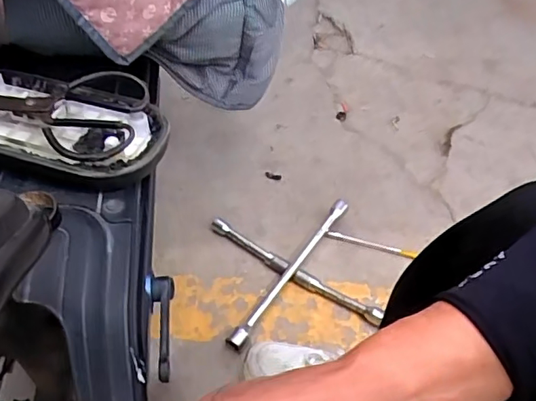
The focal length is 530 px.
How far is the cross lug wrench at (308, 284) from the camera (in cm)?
90.8
